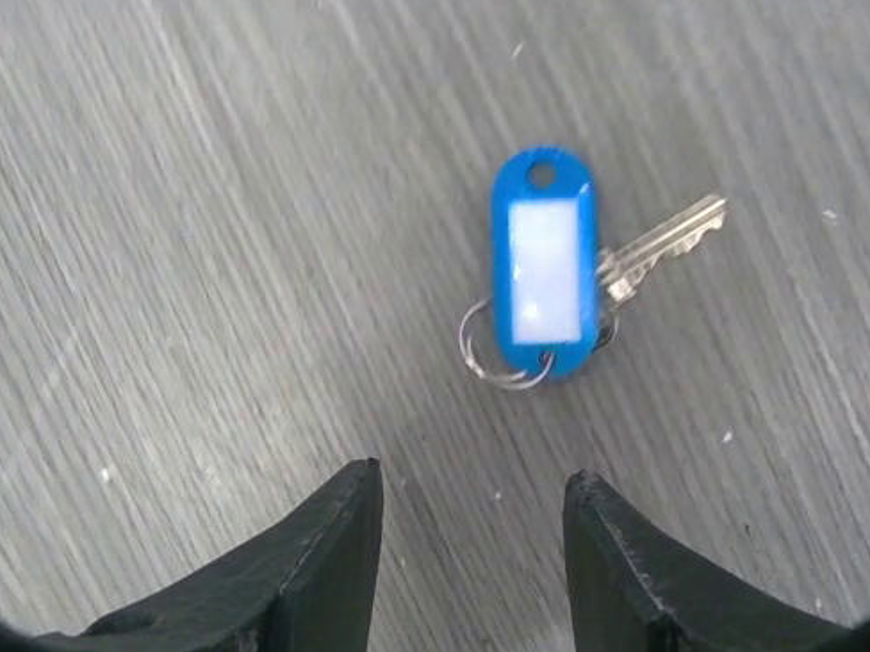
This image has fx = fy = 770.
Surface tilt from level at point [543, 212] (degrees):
4°
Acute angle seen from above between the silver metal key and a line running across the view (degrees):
38°
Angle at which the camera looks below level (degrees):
88°
